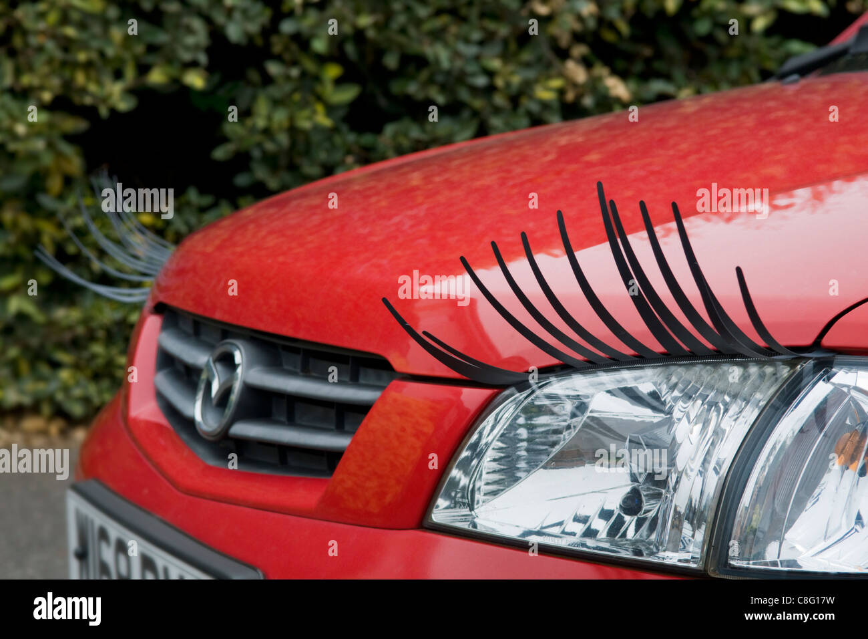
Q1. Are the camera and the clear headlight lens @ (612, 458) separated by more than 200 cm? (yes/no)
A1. No.

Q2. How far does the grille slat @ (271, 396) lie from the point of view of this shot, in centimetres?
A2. ~121.5 cm.

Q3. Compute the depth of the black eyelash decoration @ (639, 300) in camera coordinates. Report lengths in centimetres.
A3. ~101.1 cm.

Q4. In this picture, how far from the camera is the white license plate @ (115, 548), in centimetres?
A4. ~127.2 cm.

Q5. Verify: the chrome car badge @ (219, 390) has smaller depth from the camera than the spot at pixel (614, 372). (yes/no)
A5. No.

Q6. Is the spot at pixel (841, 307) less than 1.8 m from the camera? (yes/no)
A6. Yes.

